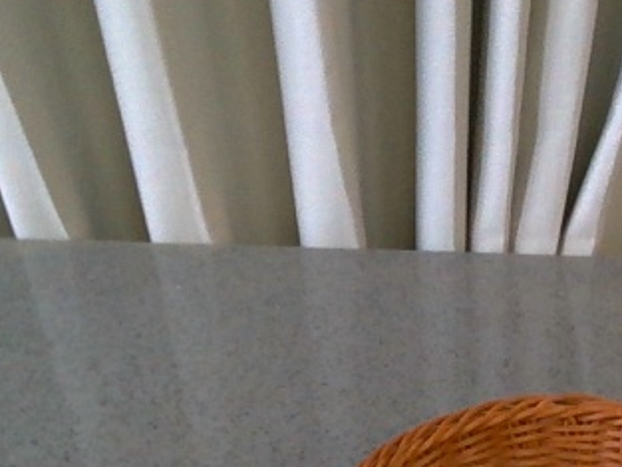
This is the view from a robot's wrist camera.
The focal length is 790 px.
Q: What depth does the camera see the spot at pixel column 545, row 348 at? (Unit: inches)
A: 20.9 inches
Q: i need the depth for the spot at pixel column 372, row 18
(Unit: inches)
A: 24.6 inches
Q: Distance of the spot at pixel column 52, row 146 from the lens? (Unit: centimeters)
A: 72.1 centimeters
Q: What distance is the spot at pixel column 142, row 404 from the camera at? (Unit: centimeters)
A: 51.4 centimeters
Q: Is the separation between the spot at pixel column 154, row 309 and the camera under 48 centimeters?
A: no
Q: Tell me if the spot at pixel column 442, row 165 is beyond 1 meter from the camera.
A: no
